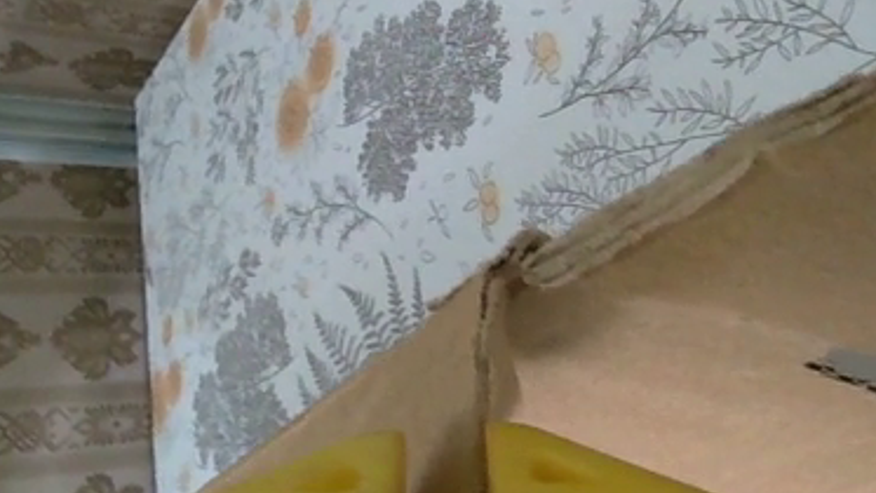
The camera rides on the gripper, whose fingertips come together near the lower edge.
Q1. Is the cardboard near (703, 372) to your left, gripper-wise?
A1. no

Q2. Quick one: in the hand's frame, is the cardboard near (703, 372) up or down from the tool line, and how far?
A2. 2.1 cm down

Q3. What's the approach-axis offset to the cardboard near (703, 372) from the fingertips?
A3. 4.0 cm

